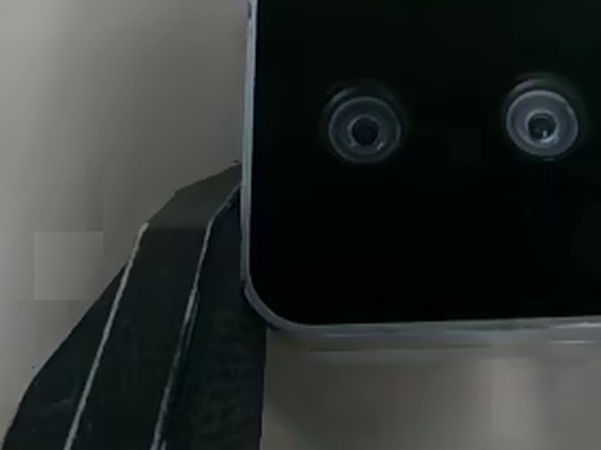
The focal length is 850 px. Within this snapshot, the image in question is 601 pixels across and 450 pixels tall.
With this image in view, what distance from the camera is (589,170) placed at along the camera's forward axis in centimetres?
8.1

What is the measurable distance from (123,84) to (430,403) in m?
0.06

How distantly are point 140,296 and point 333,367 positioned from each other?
0.108 feet

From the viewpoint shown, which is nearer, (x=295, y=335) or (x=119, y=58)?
(x=295, y=335)

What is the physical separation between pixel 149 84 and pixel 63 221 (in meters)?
0.02

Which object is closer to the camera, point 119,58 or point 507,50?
point 507,50

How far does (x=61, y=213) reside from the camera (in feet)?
0.36

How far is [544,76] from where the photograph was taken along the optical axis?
84 mm

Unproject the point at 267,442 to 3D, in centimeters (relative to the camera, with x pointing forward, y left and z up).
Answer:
(9.5, 0.3, -2.3)

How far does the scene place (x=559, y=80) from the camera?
0.275 feet

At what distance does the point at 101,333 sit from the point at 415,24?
0.144 feet

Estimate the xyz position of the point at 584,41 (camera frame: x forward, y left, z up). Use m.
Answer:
(0.085, -0.029, 0.019)

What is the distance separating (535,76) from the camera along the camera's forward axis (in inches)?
3.32

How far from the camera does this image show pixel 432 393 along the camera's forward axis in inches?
3.82

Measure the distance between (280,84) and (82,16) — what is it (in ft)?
0.14

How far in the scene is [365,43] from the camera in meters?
0.09

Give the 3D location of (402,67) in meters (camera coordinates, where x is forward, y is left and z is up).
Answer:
(0.086, -0.010, 0.016)

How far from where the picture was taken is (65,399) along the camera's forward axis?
0.216ft

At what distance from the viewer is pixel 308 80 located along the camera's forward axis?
0.09 metres

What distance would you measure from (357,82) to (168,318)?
0.103 ft
